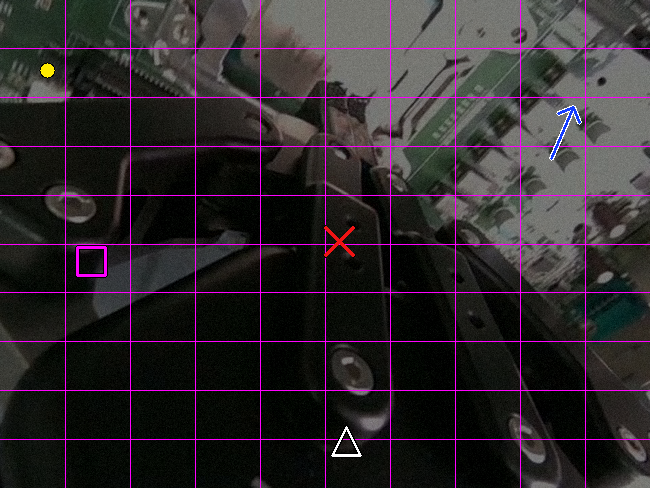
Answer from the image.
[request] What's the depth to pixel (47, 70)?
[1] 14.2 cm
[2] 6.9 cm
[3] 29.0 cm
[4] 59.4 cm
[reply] [1]
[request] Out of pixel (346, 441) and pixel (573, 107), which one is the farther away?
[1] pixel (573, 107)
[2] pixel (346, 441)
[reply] [1]
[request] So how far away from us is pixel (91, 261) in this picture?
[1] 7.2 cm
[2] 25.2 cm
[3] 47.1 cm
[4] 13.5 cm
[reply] [1]
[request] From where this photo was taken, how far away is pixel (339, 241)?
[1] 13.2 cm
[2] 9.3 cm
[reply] [2]
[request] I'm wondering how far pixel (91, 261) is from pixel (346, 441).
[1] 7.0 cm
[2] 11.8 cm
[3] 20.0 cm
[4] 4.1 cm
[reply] [4]
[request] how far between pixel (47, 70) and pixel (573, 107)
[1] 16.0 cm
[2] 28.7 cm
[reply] [1]
